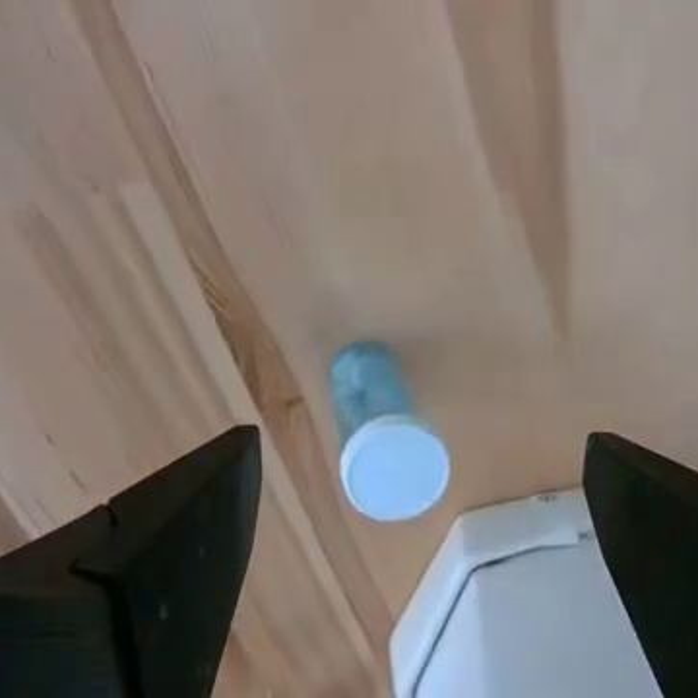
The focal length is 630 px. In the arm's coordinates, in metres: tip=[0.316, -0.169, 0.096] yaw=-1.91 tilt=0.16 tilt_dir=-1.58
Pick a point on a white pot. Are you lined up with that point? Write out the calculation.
White pot: pixel (526, 602)
Spot straight below the gripper: (360, 322)
Error right in the picture: about 0.051 m
Error up in the picture: about -0.089 m
Picture right, in the arm's axes = (cos(yaw), sin(yaw)) = (cos(-1.91), sin(-1.91)) = (-0.333, -0.943)
Picture up, in the arm's axes = (-sin(yaw), cos(yaw)) = (0.943, -0.333)
Move = error right * picture right + error up * picture up = 0.051 * (-0.333, -0.943) + (-0.089) * (0.943, -0.333) = (-0.101, -0.018) m
Goal = tip + move = (0.316, -0.169) + (-0.101, -0.018) = (0.215, -0.187) m
Length of the move = sqrt((-0.101)^2 + (-0.018)^2) = 0.103 m
Lined up (within 0.02 m)? 0.103 >= 0.02, so no
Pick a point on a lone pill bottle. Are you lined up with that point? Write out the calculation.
Lone pill bottle: pixel (380, 431)
Spot straight below the gripper: (360, 322)
Error right in the picture: about -0.003 m
Error up in the picture: about -0.013 m
Picture right, in the arm's axes = (cos(yaw), sin(yaw)) = (cos(-1.91), sin(-1.91)) = (-0.333, -0.943)
Picture up, in the arm's axes = (-sin(yaw), cos(yaw)) = (0.943, -0.333)
Move = error right * picture right + error up * picture up = -0.003 * (-0.333, -0.943) + (-0.013) * (0.943, -0.333) = (-0.011, 0.007) m
Goal = tip + move = (0.316, -0.169) + (-0.011, 0.007) = (0.305, -0.162) m
Length of the move = sqrt((-0.011)^2 + 0.007^2) = 0.013 m
Lined up (within 0.02 m)? 0.013 < 0.02, so yes
